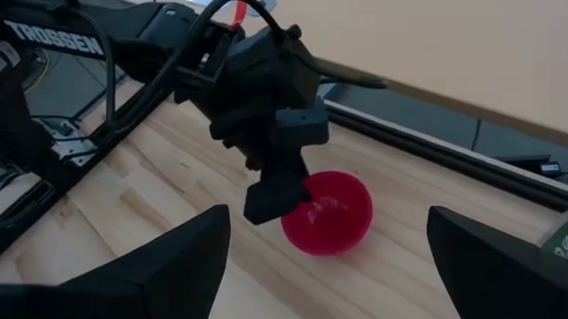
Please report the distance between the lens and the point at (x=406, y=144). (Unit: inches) 18.3
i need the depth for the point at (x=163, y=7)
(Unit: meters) 0.293
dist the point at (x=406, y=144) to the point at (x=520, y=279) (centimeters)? 42.5
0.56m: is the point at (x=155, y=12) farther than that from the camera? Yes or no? no
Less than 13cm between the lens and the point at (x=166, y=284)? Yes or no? yes
